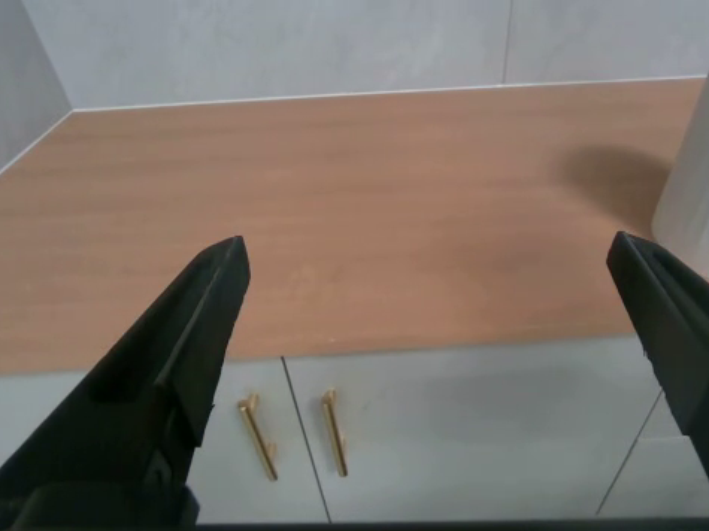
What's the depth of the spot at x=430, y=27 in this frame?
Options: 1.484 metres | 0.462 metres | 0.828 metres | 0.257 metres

0.828 metres

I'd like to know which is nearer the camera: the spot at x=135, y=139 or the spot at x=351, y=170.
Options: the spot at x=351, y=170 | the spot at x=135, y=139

the spot at x=351, y=170

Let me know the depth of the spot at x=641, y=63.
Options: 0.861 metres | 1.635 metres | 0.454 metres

0.861 metres

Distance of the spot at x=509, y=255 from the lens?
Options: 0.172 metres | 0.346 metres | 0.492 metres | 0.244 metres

0.492 metres

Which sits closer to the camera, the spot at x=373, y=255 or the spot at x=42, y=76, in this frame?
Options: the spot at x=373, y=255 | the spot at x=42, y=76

the spot at x=373, y=255

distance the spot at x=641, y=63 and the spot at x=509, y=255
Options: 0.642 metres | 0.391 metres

0.642 metres

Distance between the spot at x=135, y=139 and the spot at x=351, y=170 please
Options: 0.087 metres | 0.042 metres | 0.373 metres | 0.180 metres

0.373 metres

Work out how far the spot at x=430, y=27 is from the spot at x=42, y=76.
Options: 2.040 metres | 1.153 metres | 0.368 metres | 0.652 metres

0.652 metres

